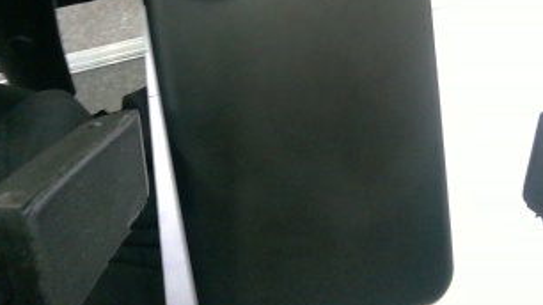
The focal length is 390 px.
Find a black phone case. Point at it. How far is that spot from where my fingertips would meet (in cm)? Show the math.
Where the fingertips would meet: at (328, 126), depth ≈ 11.2 cm
Black phone case: at (291, 29), depth ≈ 10.4 cm
Forward = object depth − fingertip depth = 10.4 − 11.2 = -0.8 cm
Right of the fingertips ≈ -1.0 cm
Down from the fingertips ≈ -2.7 cm
Straight-line distance = √(forward² + right² + down²) = √((-0.8)² + (-1.0)² + (-2.7)²) = 3.0 cm
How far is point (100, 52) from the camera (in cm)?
127.5
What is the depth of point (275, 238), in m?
0.11
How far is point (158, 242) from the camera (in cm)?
21.7
